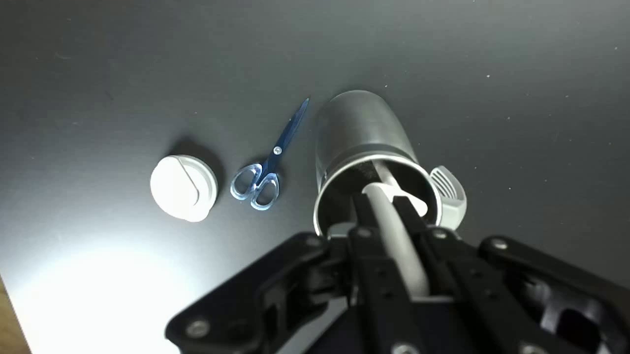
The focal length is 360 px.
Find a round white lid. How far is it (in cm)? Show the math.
Pixel: (184, 187)
Edge pixels: (153, 171), (214, 201)
Size in pixels = √((214 − 153)² + (201 − 171)²) = 68 px
Physical size ≈ 8.7 cm
Distance = focal length × physical size ÷ size in pixels = 360 × 8.7 ÷ 68 = 46.1 cm
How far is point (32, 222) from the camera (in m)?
0.517
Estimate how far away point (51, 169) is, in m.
0.488
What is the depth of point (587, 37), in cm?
41.6
